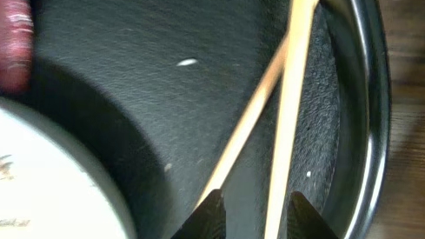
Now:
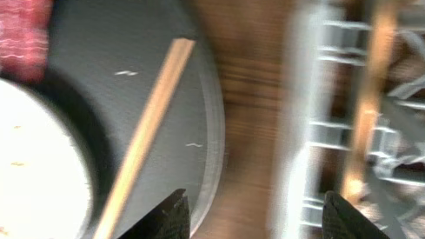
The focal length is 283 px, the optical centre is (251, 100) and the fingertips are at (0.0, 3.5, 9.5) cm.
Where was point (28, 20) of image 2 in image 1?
out of view
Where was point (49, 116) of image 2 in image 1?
[54, 145]
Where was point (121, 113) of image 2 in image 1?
[183, 135]
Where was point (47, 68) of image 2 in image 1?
[36, 65]
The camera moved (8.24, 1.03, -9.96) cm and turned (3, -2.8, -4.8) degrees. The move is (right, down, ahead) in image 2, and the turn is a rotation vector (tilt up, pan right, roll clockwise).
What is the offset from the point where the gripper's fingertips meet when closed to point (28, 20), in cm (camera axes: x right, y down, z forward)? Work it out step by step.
Match in image 1: out of view, so can't triangulate
Depth by eye ≈ 22.7 cm
Right of the camera ≈ -18.1 cm
Down from the camera ≈ -6.5 cm
From the fingertips = (right, down, depth) - fingertips = (-18.1, -6.5, 22.7) - (0.0, 3.5, 9.5) = (-18.1, -10.0, 13.2) cm
Between the fingers? no
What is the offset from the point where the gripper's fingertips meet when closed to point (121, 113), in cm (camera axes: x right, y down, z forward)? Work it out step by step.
Match in image 1: (183, 135)
Lens distortion: small
Corrected for the turn = (183, 135) rotated by (-3, 2.8, 4.8) degrees = (194, 144)
Disparity in x = 194 - 121 = 73 px
Pixels from centre = 194 - 251 = -57 px
Depth = (focal length · move right - pixels from centre · move ahead) / disparity = (283 · 8.24 - (-57) · (-9.96)) / 73 = (2331.92 - 567.72) / 73 = 1764.2 / 73 = 24.2 cm
Right of the camera = (x - centre x) · depth / focal length = (121 - 251) · 24.2 / 283 = -11.1 cm
Down from the camera = (y - centre y) · depth / focal length = (113 - 100) · 24.2 / 283 = 1.1 cm
From the fingertips = (right, down, depth) - fingertips = (-11.1, 1.1, 24.2) - (0.0, 3.5, 9.5) = (-11.1, -2.4, 14.7) cm
Between the fingers? no
